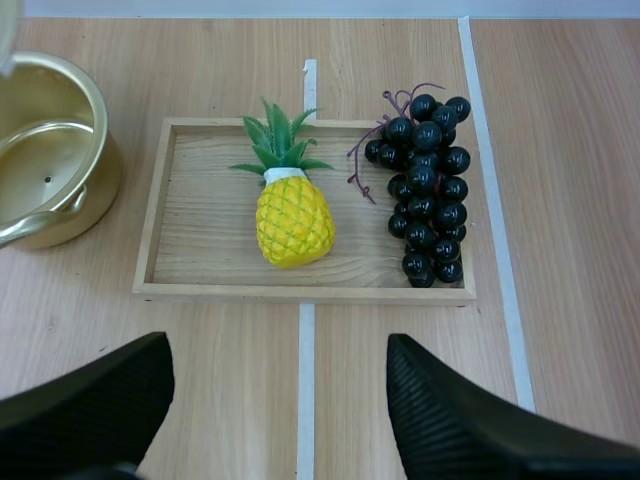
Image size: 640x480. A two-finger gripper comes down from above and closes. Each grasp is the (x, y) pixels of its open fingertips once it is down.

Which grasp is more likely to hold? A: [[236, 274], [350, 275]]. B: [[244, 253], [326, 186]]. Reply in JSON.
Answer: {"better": "B", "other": "slips"}

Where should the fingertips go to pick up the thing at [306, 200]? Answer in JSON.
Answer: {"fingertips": [[236, 203], [343, 189]]}

